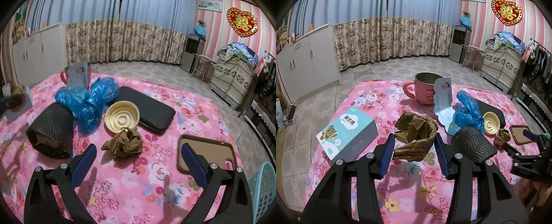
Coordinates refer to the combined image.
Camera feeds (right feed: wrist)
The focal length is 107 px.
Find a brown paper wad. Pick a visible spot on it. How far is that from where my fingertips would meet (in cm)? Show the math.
Where the fingertips would meet: pixel (413, 137), depth: about 13.1 cm
Brown paper wad: pixel (416, 136), depth: about 11.3 cm
Ahead = object depth - fingertip depth = 11.3 - 13.1 = -1.8 cm
Right of the fingertips: about 0.2 cm
Down from the fingertips: about -0.6 cm
Total distance = sqrt(ahead^2 + right^2 + down^2) = sqrt((-1.8)^2 + 0.2^2 + (-0.6)^2) = 1.9 cm
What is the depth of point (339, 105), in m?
0.953
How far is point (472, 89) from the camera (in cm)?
37.7
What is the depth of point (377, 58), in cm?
191.8
